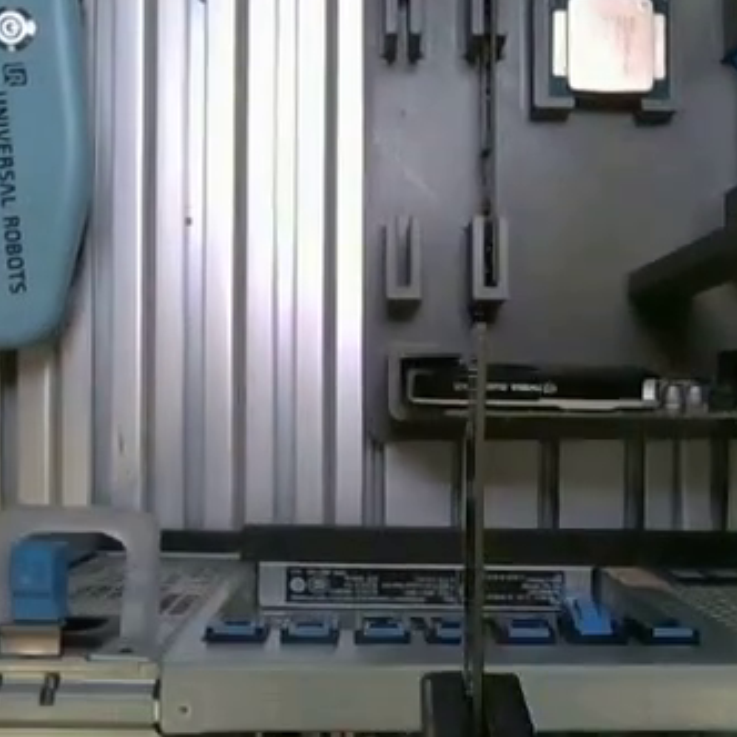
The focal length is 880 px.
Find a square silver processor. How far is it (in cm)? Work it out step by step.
Pixel: (607, 34)
Opposite edges: (551, 44), (664, 44)
Span in pixels = 664 - 551 = 113 px
Physical span ≈ 4.9 cm
Distance from the camera = focal length * physical span / span in pixels = 880 * 4.9 / 113 = 38.2 cm
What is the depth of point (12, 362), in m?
0.379
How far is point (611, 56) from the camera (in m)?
0.371
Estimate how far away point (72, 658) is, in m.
0.222
